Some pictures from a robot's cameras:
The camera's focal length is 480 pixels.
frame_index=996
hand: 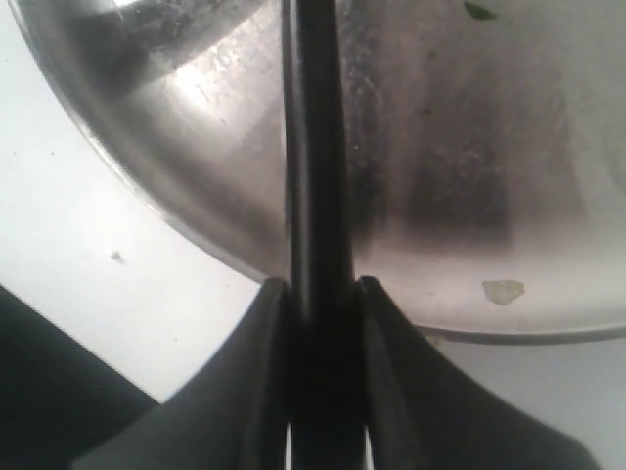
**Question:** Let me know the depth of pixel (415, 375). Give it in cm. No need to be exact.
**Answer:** 8 centimeters

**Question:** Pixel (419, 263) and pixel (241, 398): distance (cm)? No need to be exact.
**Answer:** 7 centimeters

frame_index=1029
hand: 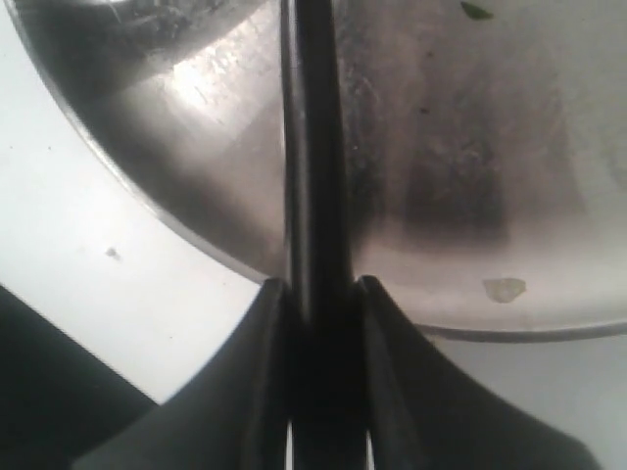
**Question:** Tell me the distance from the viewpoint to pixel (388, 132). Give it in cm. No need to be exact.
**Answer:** 13 centimeters

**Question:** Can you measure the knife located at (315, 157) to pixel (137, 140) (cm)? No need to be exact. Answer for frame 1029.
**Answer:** 7 centimeters

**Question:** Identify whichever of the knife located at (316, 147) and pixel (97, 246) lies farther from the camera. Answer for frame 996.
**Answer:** Pixel (97, 246)

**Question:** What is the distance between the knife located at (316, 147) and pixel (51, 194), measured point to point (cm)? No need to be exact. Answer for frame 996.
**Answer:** 11 centimeters

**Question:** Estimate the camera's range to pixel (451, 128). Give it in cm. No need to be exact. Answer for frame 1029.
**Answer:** 13 centimeters

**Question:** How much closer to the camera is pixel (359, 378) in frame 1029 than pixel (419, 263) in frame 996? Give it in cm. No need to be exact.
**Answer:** 3 centimeters

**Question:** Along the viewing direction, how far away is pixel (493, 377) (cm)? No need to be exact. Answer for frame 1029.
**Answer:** 14 centimeters

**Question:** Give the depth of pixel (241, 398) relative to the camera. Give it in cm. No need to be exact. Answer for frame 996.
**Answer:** 8 centimeters

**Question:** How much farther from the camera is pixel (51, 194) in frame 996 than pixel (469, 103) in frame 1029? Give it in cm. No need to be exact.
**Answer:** 5 centimeters

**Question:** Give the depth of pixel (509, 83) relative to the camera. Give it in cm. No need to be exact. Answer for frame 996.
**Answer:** 12 centimeters

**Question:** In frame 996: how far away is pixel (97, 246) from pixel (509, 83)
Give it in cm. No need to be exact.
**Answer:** 14 centimeters

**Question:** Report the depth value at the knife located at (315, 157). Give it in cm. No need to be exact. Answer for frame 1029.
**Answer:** 11 centimeters

